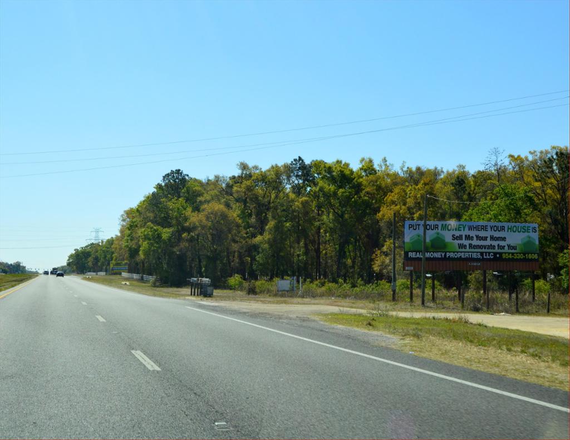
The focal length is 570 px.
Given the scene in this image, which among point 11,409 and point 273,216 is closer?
point 11,409

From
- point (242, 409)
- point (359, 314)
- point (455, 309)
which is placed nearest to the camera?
point (242, 409)

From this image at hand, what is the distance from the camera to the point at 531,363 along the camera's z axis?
11633 mm

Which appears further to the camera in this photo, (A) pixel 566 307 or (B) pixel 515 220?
(B) pixel 515 220

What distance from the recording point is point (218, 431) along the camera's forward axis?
600 centimetres

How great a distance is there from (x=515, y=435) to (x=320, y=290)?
4548cm

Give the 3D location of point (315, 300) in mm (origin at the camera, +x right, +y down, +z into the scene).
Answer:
(2294, 6062, 42750)

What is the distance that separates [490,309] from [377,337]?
72.9 ft

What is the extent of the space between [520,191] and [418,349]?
48.9 m

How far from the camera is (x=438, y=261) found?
41.2 metres

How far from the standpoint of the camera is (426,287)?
53.1 meters

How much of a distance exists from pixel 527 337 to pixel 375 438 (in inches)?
525

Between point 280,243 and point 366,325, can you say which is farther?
point 280,243

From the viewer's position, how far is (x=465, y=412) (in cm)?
692

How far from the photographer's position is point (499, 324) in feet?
81.1

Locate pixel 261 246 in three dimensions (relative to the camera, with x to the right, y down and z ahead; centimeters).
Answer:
(-310, 359, 7594)

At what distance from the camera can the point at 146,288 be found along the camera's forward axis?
6856 centimetres

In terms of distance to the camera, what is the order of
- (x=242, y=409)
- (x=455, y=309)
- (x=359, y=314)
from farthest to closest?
(x=455, y=309) > (x=359, y=314) > (x=242, y=409)

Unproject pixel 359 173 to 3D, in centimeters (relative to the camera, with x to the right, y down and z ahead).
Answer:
(1004, -627, 7581)

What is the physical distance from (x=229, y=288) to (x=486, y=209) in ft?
107

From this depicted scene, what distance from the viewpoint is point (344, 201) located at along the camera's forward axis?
74.4 m

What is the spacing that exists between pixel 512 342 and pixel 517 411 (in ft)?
29.4

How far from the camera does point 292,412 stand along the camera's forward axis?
680 cm
